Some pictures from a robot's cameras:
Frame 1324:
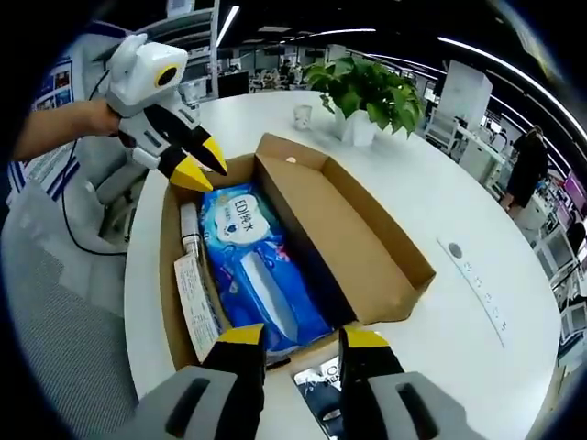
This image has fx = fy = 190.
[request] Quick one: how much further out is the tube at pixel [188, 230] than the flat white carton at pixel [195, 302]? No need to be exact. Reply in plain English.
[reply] The tube at pixel [188, 230] sits 0.10 m further back.
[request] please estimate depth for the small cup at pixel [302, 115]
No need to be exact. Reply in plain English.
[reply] Close to 0.59 m.
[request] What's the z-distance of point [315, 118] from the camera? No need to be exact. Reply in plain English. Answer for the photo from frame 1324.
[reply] It's about 0.73 m away.
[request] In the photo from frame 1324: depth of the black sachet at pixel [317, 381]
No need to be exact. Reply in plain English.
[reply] Its depth is about 0.17 m.
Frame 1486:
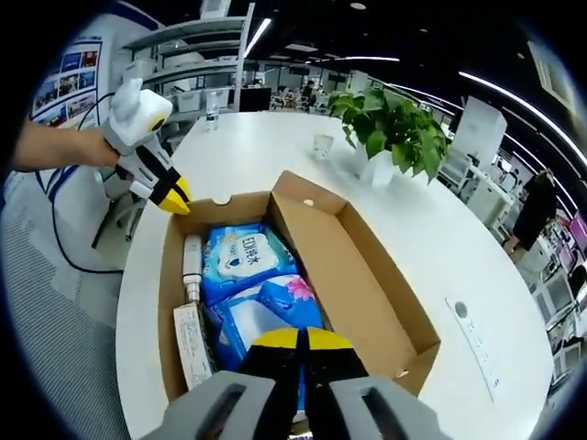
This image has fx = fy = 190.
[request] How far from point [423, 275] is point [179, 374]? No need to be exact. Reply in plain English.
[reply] About 0.42 m apart.
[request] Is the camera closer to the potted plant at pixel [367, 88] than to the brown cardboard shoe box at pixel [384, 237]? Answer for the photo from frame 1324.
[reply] no
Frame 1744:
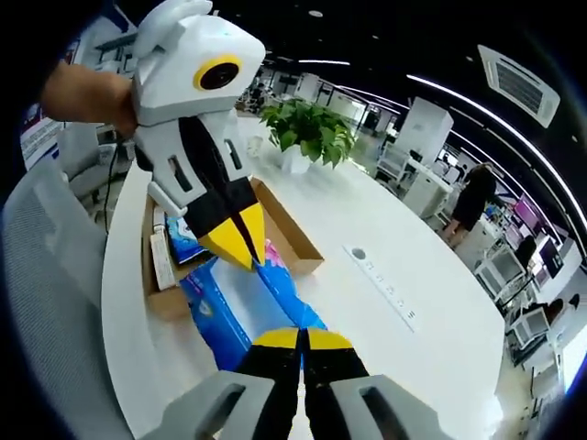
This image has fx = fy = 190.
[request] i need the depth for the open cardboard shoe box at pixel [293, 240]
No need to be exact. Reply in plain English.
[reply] Roughly 0.42 m.
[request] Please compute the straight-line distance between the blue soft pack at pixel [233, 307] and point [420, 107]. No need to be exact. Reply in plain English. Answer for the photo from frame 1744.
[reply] Looks like 6.14 m.
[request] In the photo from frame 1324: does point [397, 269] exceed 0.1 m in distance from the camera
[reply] yes
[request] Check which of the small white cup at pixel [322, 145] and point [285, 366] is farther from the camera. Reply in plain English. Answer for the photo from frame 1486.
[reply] The small white cup at pixel [322, 145] is further away.
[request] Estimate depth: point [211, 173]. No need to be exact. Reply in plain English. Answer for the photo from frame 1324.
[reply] Somewhere near 0.28 m.
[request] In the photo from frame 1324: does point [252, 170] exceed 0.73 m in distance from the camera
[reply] no
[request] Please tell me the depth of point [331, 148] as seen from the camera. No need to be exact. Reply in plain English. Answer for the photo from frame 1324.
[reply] That's 0.53 m.
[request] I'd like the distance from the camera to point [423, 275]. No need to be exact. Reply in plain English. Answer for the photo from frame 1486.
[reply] That's 0.33 m.
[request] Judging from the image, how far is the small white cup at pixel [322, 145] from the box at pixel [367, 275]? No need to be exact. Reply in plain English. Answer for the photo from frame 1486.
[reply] Best guess: 0.49 m.
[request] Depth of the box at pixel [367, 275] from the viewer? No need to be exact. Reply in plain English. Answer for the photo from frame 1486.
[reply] The depth is 0.28 m.
